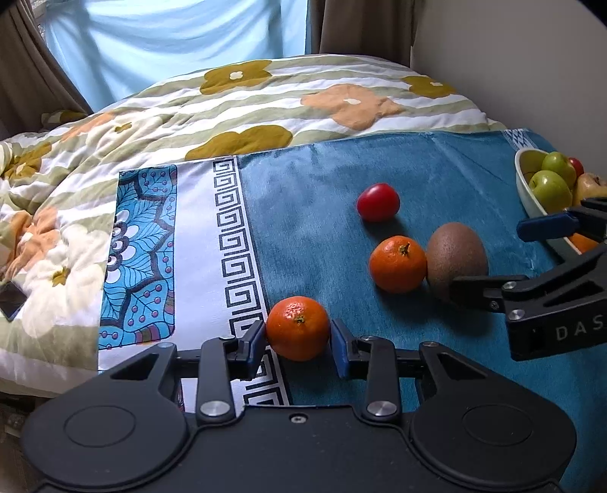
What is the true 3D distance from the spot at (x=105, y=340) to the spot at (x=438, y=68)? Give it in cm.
Roughly 149.1 cm

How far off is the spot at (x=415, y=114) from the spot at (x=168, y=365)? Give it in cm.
Roughly 86.5 cm

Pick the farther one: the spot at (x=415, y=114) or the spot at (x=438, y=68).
The spot at (x=438, y=68)

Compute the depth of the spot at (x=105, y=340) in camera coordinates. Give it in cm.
Roughly 16.3 cm

